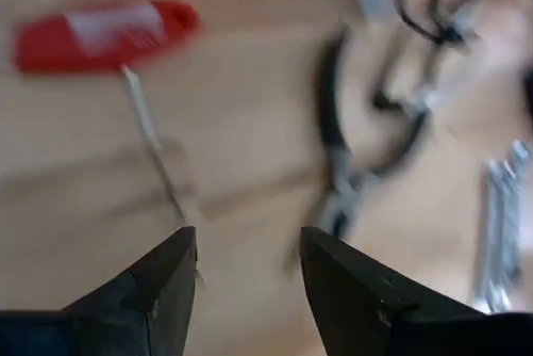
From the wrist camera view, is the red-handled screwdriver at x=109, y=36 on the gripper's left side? Yes
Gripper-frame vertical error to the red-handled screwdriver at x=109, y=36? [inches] up by 2.5
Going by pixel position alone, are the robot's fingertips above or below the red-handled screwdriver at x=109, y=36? Below
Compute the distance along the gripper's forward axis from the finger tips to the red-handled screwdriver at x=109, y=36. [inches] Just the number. 2.1
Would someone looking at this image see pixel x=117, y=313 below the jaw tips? Yes
